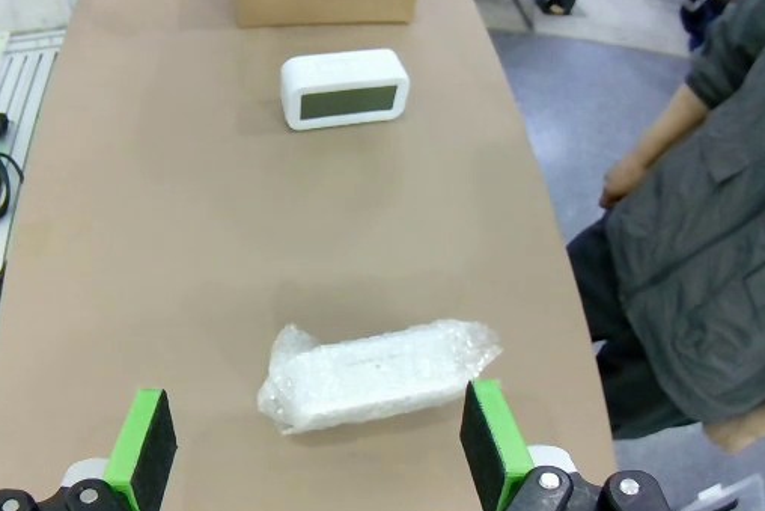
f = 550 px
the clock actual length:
13.8 cm
